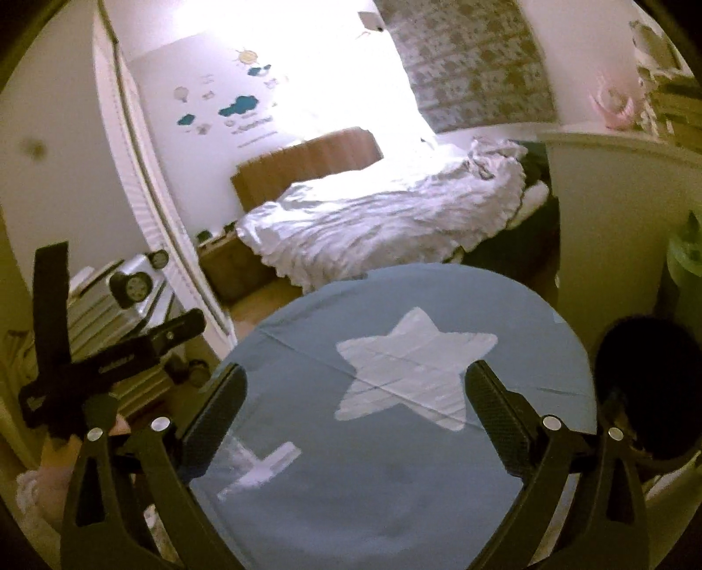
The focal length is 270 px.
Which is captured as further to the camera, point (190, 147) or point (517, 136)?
point (190, 147)

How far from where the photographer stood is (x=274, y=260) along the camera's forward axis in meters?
1.682

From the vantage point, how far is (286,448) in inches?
10.74

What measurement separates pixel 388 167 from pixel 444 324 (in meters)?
2.272

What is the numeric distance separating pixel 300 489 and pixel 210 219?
8.263ft

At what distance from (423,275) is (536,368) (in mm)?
280

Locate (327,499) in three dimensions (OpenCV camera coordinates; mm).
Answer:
(-26, 201, 208)

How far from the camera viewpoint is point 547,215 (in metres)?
1.011

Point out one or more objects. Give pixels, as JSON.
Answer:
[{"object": "black bin", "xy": [645, 386]}]

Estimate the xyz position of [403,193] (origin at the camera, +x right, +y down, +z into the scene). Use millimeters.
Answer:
(310, -622, 1605)

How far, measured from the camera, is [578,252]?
55.3 centimetres

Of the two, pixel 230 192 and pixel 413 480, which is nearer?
pixel 413 480

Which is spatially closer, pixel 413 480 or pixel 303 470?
pixel 413 480

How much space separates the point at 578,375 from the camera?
21.0 centimetres

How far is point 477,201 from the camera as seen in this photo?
35.81 inches

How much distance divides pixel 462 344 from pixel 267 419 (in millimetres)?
271

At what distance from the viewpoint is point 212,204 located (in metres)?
2.173

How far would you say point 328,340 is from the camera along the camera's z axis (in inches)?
16.73
